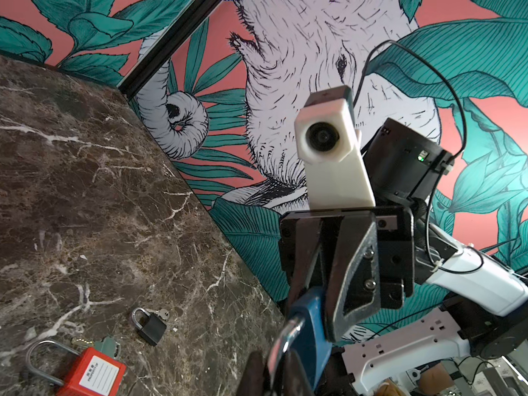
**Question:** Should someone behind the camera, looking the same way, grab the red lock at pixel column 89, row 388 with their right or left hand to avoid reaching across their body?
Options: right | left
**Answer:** left

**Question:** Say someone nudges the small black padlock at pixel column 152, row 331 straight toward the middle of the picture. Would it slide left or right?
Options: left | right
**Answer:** right

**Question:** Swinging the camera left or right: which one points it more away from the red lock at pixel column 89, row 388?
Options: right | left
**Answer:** right

